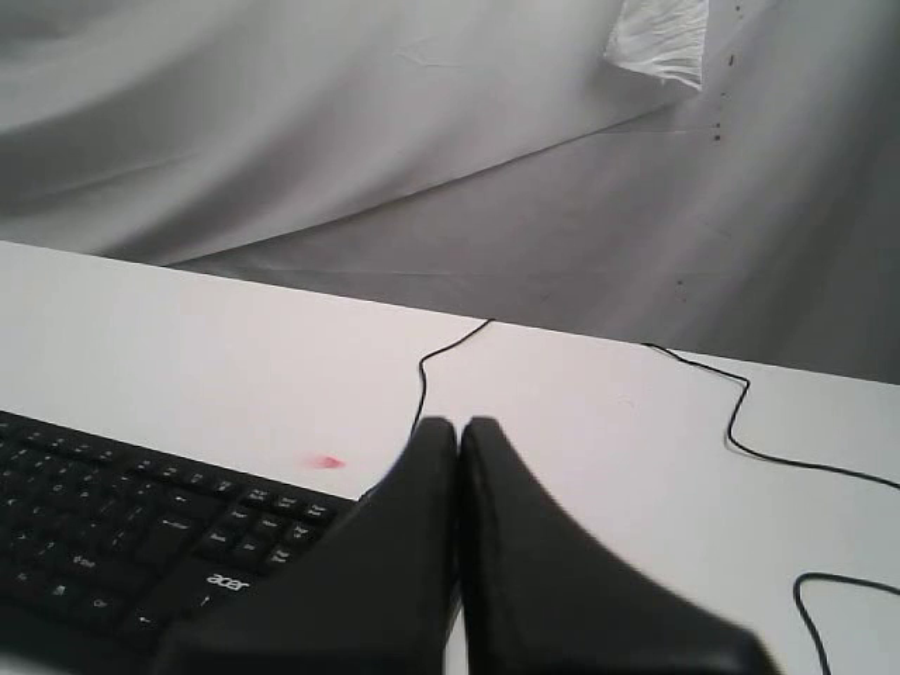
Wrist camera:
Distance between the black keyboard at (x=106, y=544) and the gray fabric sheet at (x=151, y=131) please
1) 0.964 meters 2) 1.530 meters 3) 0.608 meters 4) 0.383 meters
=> 1) 0.964 meters
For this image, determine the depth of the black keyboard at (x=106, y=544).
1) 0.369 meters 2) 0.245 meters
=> 1) 0.369 meters
